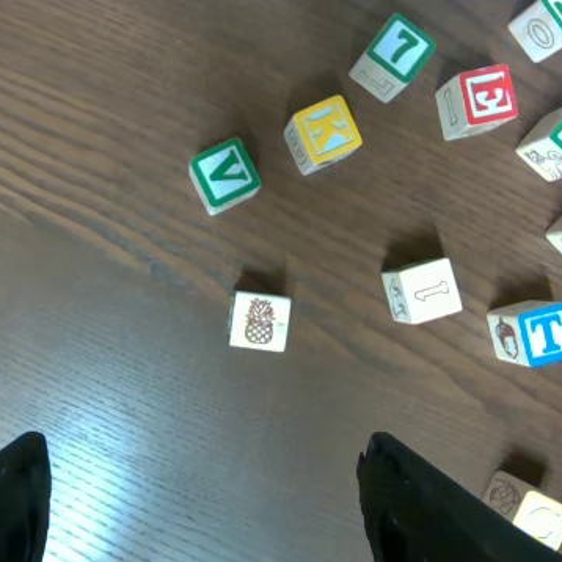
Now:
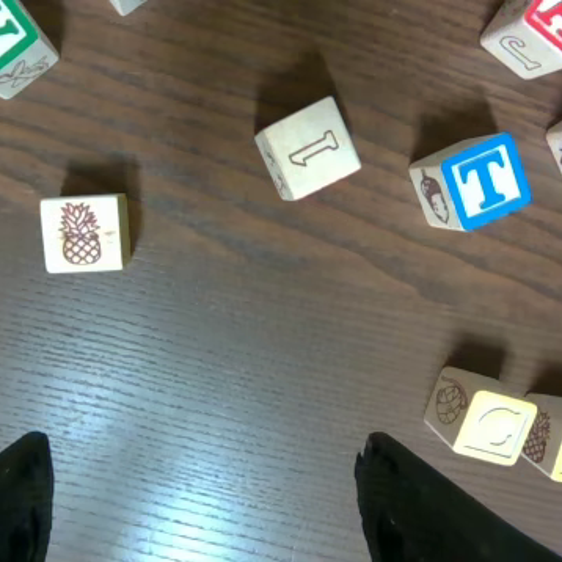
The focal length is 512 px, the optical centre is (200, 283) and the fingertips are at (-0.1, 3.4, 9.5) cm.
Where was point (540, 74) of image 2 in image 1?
out of view
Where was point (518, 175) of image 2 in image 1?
out of view
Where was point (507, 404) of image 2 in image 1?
[551, 505]
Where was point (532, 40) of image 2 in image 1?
out of view
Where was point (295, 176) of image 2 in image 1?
[416, 308]
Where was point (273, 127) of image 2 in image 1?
[405, 272]
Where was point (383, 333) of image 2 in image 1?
[454, 435]
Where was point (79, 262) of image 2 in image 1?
[254, 341]
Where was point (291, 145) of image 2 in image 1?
[416, 285]
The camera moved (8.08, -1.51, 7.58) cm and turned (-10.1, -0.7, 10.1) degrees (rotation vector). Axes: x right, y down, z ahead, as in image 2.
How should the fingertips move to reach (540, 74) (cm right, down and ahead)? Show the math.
In image 1: out of view, so can't triangulate
Depth by eye: about 21.1 cm
Right of the camera: about 14.2 cm
Down from the camera: about -8.7 cm
From the fingertips = (right, down, depth) - fingertips = (14.2, -8.7, 21.1) - (-0.1, 3.4, 9.5) = (14.3, -12.1, 11.6) cm
Between the fingers? no
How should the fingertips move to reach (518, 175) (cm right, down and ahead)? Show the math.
In image 1: out of view, so can't triangulate
Depth by eye: about 19.9 cm
Right of the camera: about 12.5 cm
Down from the camera: about -4.3 cm
From the fingertips = (right, down, depth) - fingertips = (12.5, -4.3, 19.9) - (-0.1, 3.4, 9.5) = (12.6, -7.7, 10.4) cm
Between the fingers? no
